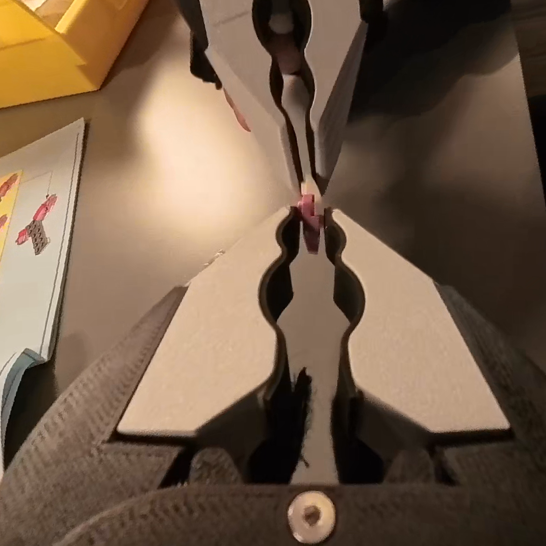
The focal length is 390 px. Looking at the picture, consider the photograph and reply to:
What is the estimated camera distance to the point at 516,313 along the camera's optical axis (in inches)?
5.46

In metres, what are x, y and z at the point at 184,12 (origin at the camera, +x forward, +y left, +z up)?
(0.145, 0.032, 0.098)

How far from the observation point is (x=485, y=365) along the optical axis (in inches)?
2.86

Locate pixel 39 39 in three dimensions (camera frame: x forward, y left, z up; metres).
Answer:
(0.290, 0.164, 0.168)

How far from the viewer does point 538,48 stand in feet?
3.322

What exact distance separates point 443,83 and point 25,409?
274mm

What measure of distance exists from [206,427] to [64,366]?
6.86 inches

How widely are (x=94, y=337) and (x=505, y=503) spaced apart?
0.203m

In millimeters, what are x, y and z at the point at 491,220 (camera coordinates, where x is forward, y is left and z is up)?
(157, -95, 23)

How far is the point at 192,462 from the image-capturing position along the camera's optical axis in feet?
0.210

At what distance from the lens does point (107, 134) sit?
0.300 meters

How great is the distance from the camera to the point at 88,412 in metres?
0.072

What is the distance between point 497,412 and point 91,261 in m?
0.231

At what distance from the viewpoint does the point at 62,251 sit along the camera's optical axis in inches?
10.05

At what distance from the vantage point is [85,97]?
0.339 m

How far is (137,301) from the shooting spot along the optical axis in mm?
215
